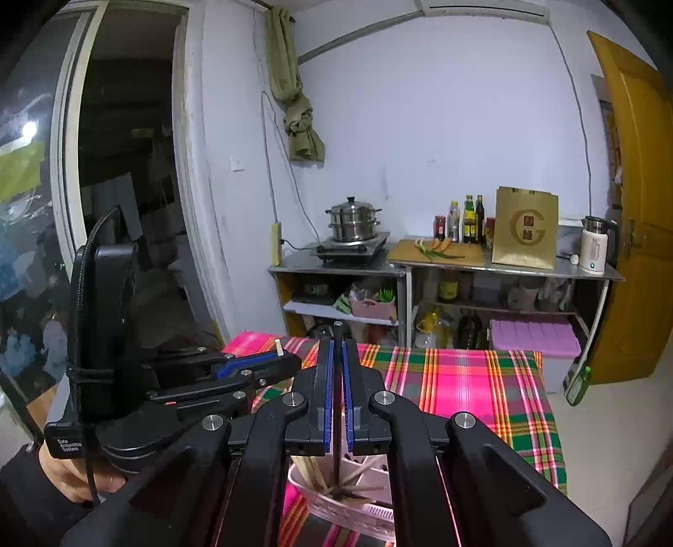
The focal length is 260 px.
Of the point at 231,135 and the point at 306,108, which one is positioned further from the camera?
the point at 306,108

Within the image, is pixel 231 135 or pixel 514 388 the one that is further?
pixel 231 135

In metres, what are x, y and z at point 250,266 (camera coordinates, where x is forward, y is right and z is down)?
(1.271, -0.430, -0.083)

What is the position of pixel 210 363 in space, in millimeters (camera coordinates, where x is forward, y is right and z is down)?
(163, -89, 58)

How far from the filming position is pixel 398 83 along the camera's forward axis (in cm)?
113.8

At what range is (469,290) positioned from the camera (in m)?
1.303

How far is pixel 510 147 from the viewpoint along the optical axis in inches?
40.19

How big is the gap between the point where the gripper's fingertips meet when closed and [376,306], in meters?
1.123

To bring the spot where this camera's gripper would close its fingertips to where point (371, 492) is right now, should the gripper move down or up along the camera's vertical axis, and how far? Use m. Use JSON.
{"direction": "down", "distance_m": 0.195}

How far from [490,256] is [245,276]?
3.862 feet

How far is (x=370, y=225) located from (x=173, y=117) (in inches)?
47.86

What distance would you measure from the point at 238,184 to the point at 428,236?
1.079 m

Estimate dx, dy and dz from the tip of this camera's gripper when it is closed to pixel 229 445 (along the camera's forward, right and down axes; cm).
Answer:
(-6.8, -3.2, 1.2)

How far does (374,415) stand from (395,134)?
1540 mm

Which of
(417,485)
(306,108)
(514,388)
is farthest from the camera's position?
(306,108)

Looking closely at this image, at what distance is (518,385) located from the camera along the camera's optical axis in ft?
1.276

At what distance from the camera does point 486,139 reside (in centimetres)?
106.7

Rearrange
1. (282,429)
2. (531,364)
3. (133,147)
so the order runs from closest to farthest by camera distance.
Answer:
(282,429)
(531,364)
(133,147)

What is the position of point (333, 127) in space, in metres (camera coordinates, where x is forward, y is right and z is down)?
(1.415, -0.006, -0.966)

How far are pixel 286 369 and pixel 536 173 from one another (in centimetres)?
154.7

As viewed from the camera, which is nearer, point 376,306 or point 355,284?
point 376,306

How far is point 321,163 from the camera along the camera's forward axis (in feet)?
5.089

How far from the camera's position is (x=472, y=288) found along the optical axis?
1289mm

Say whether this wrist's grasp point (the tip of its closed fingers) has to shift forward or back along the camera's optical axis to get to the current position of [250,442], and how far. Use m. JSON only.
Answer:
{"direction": "back", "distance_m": 0.070}

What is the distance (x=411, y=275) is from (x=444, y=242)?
27.3 cm

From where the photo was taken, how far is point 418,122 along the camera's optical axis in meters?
1.200

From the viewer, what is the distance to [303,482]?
0.231 m
